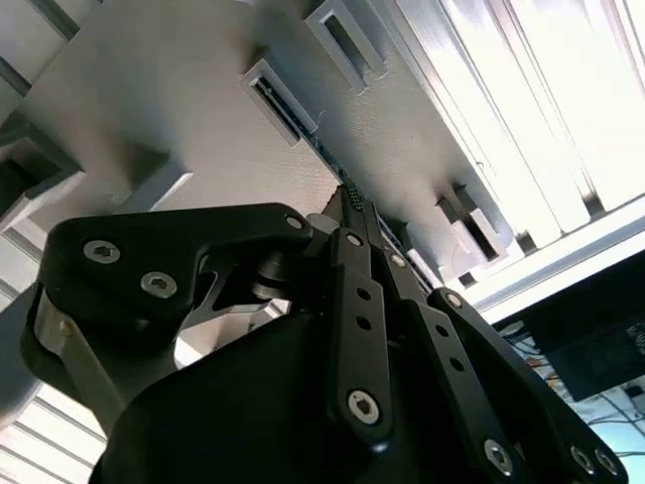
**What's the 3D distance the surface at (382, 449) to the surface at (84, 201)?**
approx 0.211 m

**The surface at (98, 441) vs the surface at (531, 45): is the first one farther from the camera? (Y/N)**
Y

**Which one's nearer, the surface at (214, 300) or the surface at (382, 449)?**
The surface at (382, 449) is the nearer one.

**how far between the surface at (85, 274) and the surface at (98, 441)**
My estimate is 0.343 m.

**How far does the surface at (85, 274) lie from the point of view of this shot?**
0.071 m from the camera.

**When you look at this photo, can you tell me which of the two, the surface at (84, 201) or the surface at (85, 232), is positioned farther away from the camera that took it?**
The surface at (84, 201) is deeper.

